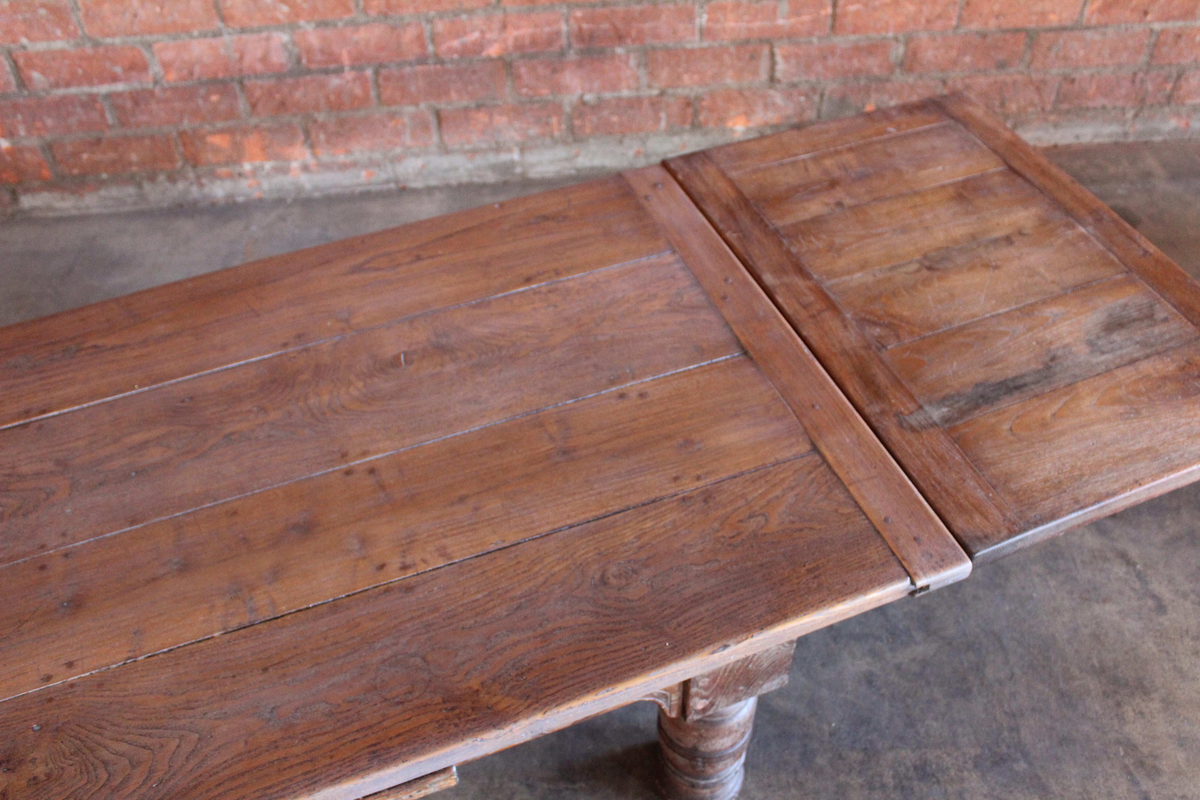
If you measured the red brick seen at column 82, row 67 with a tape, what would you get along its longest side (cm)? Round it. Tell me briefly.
Looks like 22 cm.
